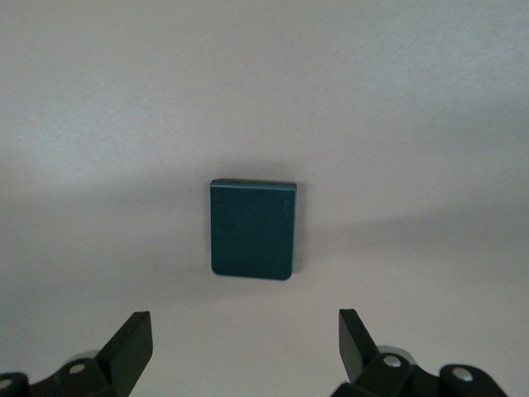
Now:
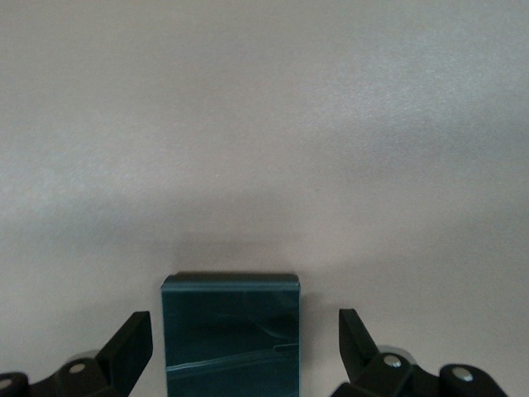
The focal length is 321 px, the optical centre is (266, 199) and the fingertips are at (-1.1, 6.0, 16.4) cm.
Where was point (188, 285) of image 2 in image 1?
[227, 184]
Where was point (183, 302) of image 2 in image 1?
[223, 193]
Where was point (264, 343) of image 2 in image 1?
[273, 230]
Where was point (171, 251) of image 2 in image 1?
[215, 164]
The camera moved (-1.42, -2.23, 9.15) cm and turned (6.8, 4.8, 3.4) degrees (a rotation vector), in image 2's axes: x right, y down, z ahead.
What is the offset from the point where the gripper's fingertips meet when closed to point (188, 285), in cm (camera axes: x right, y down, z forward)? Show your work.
Same point in image 1: (227, 184)
Lens distortion: small
With the camera's turn undone = (227, 184) rotated by (-6.8, -4.8, -3.4) degrees = (200, 225)
Parallax in y = 225 - 285 = -60 px
Pixels from centre = 225 - 199 = 26 px
Depth = (focal length × move down - pixels from centre × move ahead) / parallax = (321 × (-2.23) - 26 × 9.15) / (-60) = (-715.83 - 237.9) / (-60) = -953.73 / (-60) = 15.9 cm
Right of the camera = (x - centre x) × depth / focal length = (188 - 266) × 15.9 / 321 = -3.9 cm
Down from the camera = (y - centre y) × depth / focal length = (285 - 199) × 15.9 / 321 = 4.3 cm
Offset = (right, down, depth) - fingertips = (-3.9, 4.3, 15.9) - (-1.1, 6.0, 16.4) = (-2.8, -1.7, -0.5) cm
Between the fingers? maybe
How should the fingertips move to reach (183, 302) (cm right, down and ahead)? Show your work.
Same point in image 1: (223, 193)
Lens distortion: small
With the camera's turn undone = (223, 193) rotated by (-6.8, -4.8, -3.4) degrees = (196, 235)
Parallax in y = 235 - 302 = -67 px
Pixels from centre = 235 - 199 = 36 px
Depth = (focal length × move down - pixels from centre × move ahead) / parallax = (321 × (-2.23) - 36 × 9.15) / (-67) = (-715.83 - 329.4) / (-67) = -1045.23 / (-67) = 15.6 cm
Right of the camera = (x - centre x) × depth / focal length = (183 - 266) × 15.6 / 321 = -4.0 cm
Down from the camera = (y - centre y) × depth / focal length = (302 - 199) × 15.6 / 321 = 5.0 cm
Offset = (right, down, depth) - fingertips = (-4.0, 5.0, 15.6) - (-1.1, 6.0, 16.4) = (-2.9, -1.0, -0.8) cm
Between the fingers? maybe
